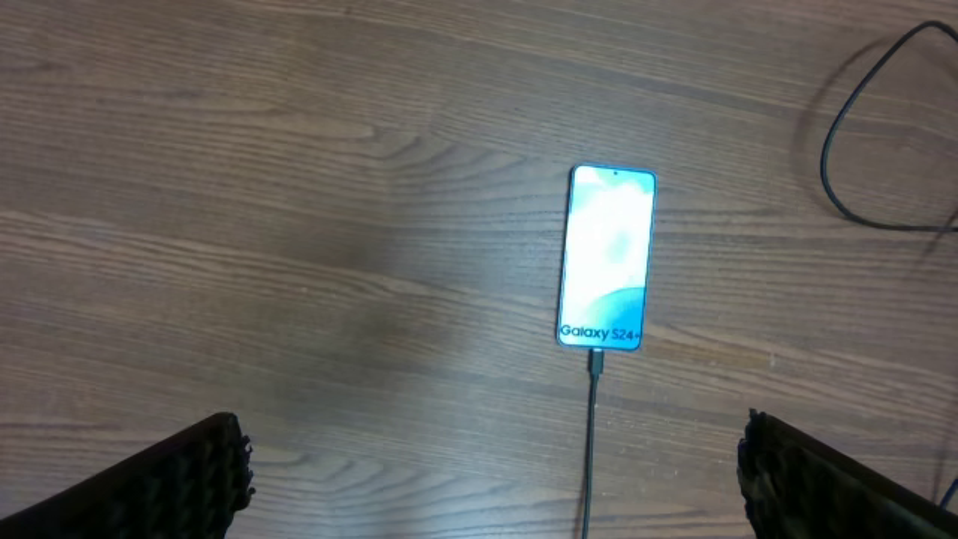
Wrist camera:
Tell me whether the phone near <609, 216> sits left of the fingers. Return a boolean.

false

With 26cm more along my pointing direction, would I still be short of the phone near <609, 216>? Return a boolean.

true

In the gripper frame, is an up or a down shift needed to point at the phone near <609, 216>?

down

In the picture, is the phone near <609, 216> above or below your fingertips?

above

